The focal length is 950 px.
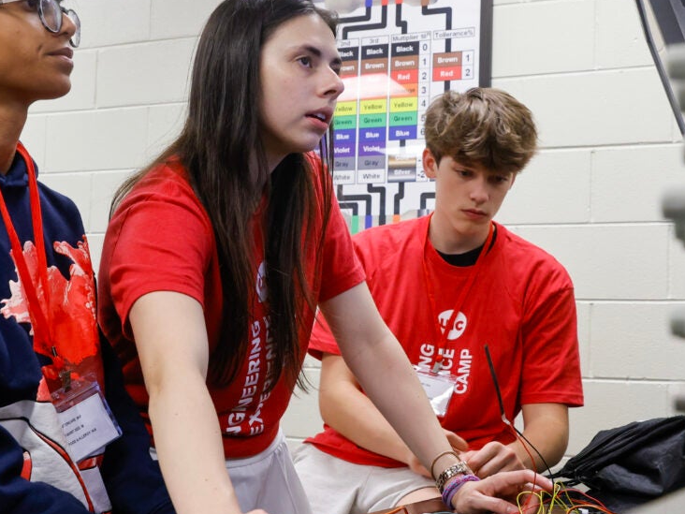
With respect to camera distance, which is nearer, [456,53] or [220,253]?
[220,253]

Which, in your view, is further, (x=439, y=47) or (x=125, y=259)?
(x=439, y=47)

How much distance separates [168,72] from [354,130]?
2.36ft

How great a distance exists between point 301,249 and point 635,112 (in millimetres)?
1528

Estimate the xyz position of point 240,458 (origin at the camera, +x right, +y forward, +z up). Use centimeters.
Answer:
(-15, 139, -30)

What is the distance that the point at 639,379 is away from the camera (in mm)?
2568

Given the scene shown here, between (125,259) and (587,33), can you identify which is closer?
(125,259)

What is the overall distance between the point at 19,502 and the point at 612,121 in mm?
2051

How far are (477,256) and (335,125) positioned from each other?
91 centimetres

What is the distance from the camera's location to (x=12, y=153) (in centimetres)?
140

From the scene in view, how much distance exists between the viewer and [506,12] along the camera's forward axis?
277 centimetres

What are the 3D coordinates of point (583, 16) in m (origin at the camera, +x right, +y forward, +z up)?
(0.68, 2.69, 0.67)

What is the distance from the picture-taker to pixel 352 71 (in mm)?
2951

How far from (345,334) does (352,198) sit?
136 centimetres

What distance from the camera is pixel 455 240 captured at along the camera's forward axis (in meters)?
2.20

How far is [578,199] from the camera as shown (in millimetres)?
2660

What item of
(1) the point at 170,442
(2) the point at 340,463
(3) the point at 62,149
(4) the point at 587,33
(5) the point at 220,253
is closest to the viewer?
(1) the point at 170,442

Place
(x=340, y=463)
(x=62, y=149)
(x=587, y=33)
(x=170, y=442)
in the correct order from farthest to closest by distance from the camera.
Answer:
(x=62, y=149)
(x=587, y=33)
(x=340, y=463)
(x=170, y=442)

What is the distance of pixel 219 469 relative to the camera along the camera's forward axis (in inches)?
38.2

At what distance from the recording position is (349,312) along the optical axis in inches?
62.3

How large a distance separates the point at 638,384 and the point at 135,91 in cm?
190

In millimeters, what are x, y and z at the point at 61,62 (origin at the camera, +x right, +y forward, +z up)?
(-419, 1411, 290)

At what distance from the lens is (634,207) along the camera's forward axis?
2602mm
